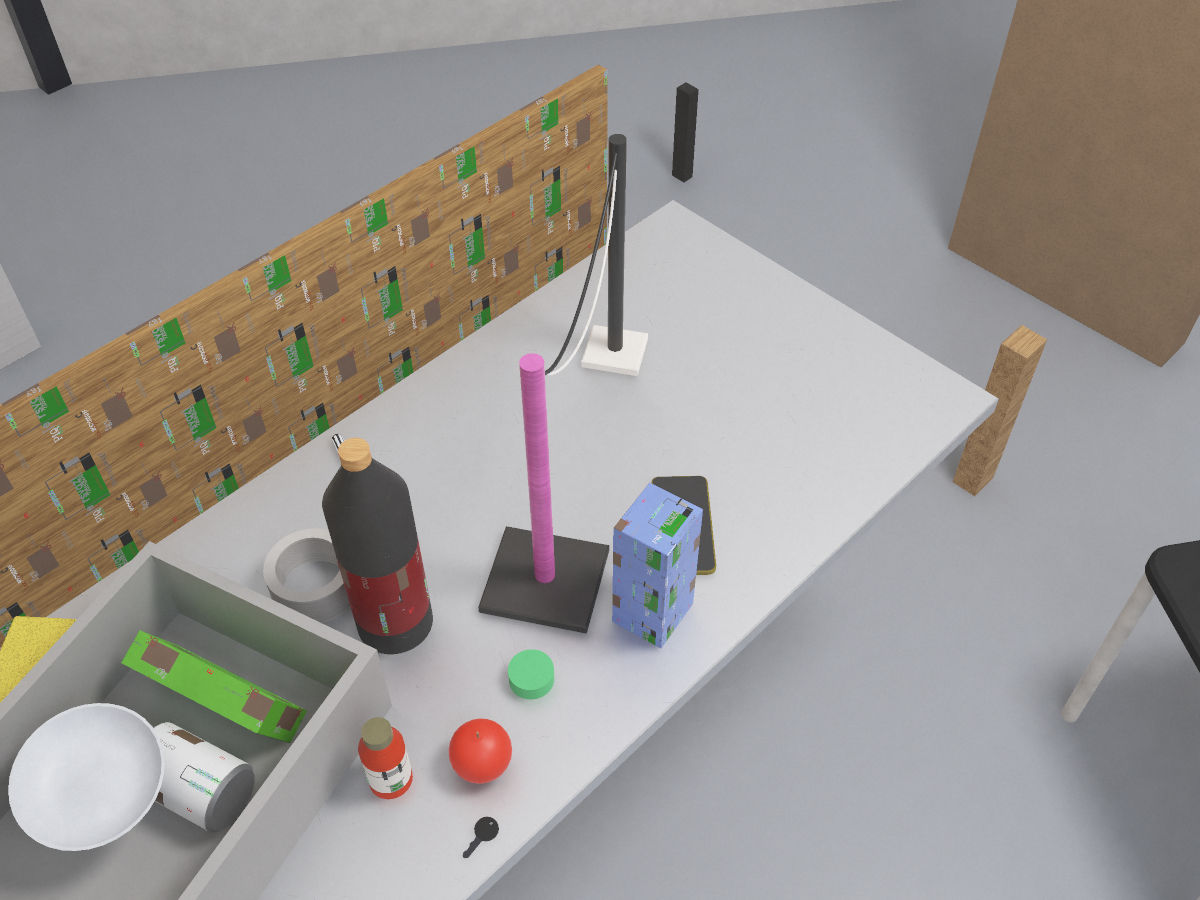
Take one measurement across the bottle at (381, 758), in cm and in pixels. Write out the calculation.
Actual span: about 4.5 cm
Endpoints: (362, 765), (406, 750)
Span in the image = sqrt((406 - 362)^2 + (765 - 750)^2) = 46 px
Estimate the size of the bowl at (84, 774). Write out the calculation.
Actual span: about 14.1 cm
Endpoints: (41, 726), (131, 828)
Span in the image = sqrt((131 - 41)^2 + (828 - 726)^2) = 136 px
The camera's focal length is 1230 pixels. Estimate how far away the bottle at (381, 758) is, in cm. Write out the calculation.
Depth = focal length * actual span / span in the image = 1230 * 4.5 / 46 = 120.3 cm
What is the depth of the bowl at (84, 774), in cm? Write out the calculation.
Depth = focal length * actual span / span in the image = 1230 * 14.1 / 136 = 127.5 cm
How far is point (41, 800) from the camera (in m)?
1.209
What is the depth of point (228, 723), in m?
1.344
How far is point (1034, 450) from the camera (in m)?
2.502
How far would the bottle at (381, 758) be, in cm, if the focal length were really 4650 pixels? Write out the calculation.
Depth = focal length * actual span / span in the image = 4650 * 4.5 / 46 = 454.9 cm
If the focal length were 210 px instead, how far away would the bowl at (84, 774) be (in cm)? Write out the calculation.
Depth = focal length * actual span / span in the image = 210 * 14.1 / 136 = 21.8 cm
